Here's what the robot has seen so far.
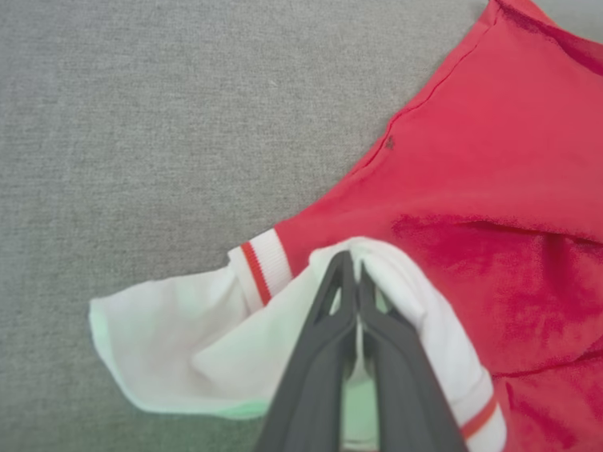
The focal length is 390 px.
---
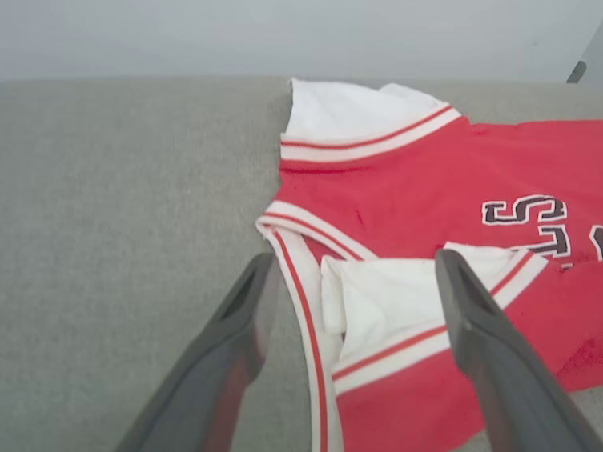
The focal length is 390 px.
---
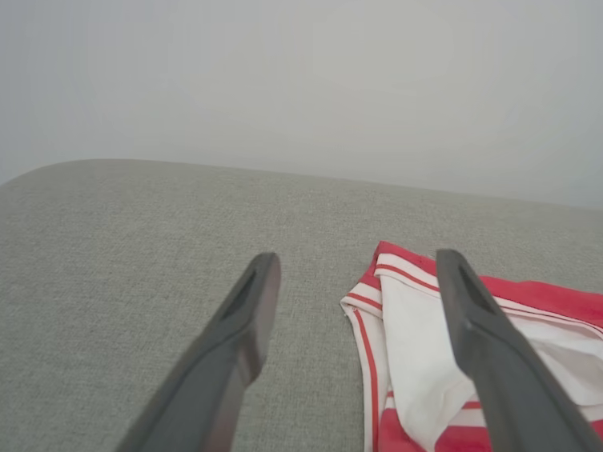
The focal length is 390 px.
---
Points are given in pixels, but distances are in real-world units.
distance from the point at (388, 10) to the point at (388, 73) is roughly 87 mm
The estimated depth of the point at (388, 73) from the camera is 565 mm.
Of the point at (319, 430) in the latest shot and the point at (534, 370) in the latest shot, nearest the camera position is the point at (534, 370) in the latest shot.
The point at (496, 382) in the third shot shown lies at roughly 65 mm from the camera.
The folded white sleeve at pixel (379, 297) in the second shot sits 223 mm from the camera.
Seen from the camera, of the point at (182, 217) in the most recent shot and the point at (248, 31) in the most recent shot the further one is the point at (248, 31) in the most recent shot.
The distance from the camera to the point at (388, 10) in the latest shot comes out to 516 mm.
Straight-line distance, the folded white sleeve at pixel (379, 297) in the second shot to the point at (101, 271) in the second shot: 172 mm.
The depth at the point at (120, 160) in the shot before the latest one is 323 mm.
